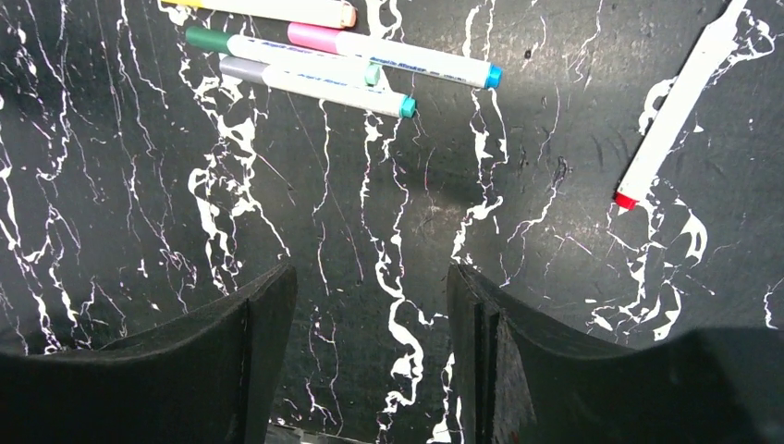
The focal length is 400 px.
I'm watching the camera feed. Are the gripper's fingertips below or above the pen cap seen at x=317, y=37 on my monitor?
below
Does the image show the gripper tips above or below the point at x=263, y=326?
above
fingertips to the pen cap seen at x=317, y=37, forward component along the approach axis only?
roughly 0.144 metres
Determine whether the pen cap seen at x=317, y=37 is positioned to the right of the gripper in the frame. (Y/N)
N
